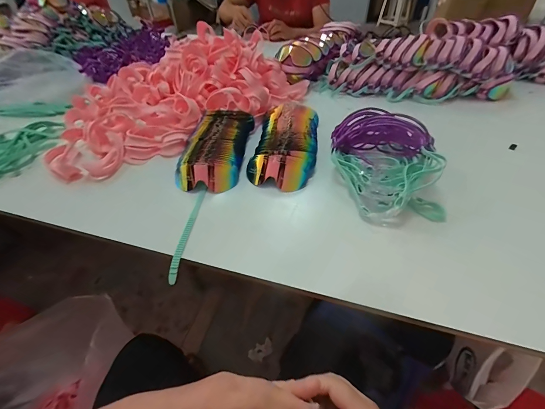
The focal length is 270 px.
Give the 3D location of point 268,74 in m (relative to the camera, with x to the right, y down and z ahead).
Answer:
(-0.013, -0.394, 0.814)

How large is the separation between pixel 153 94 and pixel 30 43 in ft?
2.531

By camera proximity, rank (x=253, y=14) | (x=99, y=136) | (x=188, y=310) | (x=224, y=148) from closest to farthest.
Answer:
(x=224, y=148), (x=99, y=136), (x=188, y=310), (x=253, y=14)

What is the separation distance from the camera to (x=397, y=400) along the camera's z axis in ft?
2.703

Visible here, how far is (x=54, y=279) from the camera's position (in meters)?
1.330

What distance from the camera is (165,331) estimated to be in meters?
1.050

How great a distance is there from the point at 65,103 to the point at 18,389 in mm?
822

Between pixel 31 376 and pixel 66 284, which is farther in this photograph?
pixel 66 284

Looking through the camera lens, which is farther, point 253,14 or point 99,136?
point 253,14

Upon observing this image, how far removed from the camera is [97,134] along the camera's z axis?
0.658 meters

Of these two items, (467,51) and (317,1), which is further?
(317,1)

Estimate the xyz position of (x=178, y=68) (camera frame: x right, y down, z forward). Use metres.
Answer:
(-0.269, -0.388, 0.767)

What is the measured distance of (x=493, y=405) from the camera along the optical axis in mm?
471

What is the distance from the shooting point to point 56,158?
2.048 feet

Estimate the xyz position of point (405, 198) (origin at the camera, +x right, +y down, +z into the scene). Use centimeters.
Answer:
(21.5, -0.9, 43.3)

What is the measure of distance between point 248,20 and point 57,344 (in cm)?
145.4

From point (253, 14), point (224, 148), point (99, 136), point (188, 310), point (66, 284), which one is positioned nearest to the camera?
point (224, 148)

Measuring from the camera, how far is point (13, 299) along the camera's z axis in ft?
4.175

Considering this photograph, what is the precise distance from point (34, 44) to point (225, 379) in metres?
1.584

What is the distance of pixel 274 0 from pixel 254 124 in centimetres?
115.0

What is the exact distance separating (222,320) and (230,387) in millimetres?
935

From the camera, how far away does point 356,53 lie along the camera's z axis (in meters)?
0.800

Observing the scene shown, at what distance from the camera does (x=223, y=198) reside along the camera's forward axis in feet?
1.704
